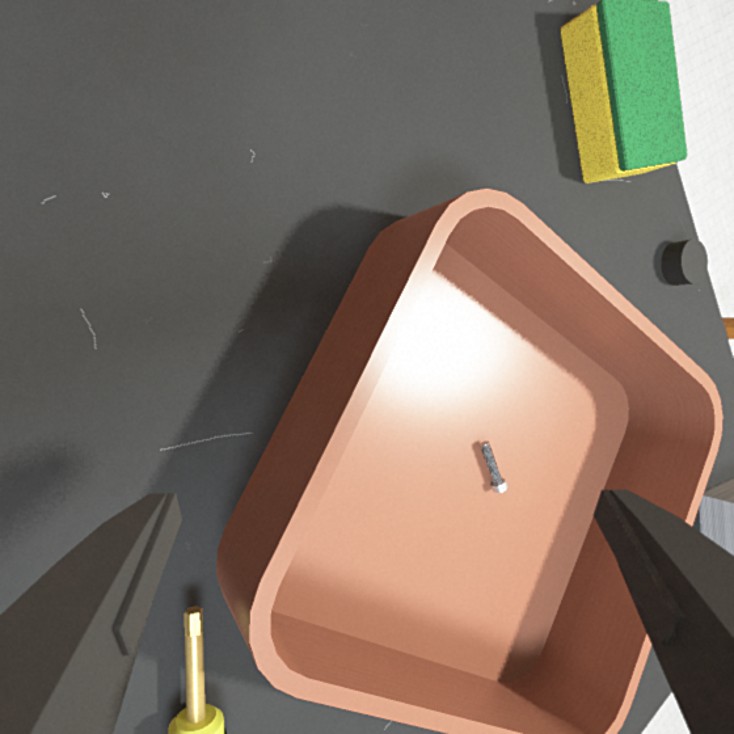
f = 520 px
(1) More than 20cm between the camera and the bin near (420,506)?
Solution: yes
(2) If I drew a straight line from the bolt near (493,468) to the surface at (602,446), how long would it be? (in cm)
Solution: ~10.3cm
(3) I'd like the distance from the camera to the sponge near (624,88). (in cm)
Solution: ~30.8cm
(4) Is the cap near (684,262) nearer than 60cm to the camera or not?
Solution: yes
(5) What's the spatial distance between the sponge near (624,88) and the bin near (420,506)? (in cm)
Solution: ~27.5cm
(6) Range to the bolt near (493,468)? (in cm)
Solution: ~30.5cm
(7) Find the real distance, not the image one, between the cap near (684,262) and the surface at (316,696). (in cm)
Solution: ~36.3cm
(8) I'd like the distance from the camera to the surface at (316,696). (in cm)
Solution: ~20.2cm
